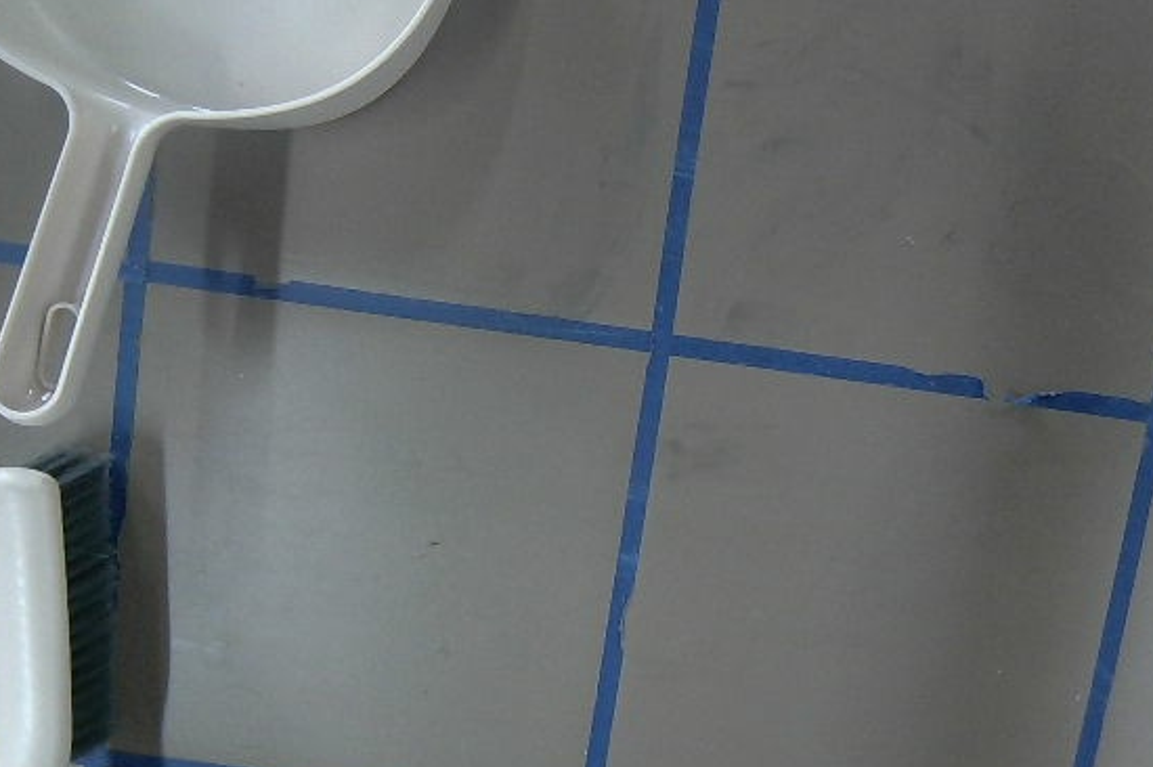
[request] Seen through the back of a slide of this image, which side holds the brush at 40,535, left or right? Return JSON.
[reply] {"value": "right"}
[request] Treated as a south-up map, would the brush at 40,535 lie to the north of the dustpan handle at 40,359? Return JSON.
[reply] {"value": "yes"}
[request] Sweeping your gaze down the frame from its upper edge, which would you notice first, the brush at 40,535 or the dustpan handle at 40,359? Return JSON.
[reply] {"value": "the dustpan handle"}
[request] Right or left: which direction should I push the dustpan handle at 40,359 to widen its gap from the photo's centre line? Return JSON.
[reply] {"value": "left"}
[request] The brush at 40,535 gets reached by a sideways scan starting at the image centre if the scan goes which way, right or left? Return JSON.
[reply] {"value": "left"}
